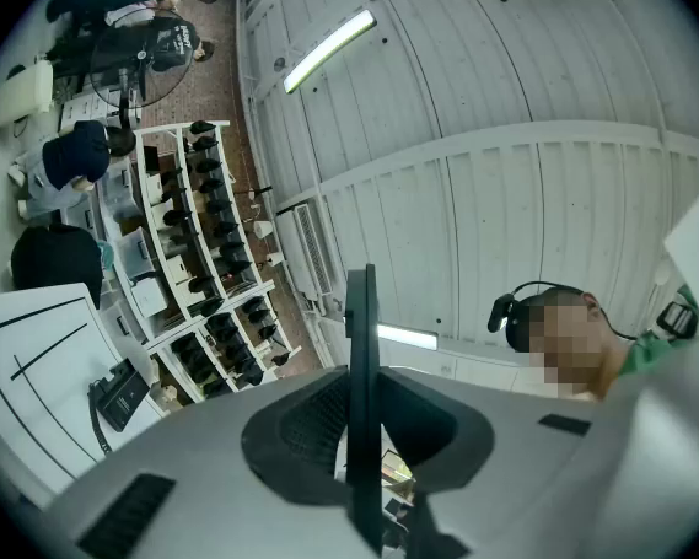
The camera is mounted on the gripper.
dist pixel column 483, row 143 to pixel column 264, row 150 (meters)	3.30
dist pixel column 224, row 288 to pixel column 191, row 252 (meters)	0.67
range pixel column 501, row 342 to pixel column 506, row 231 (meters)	1.19
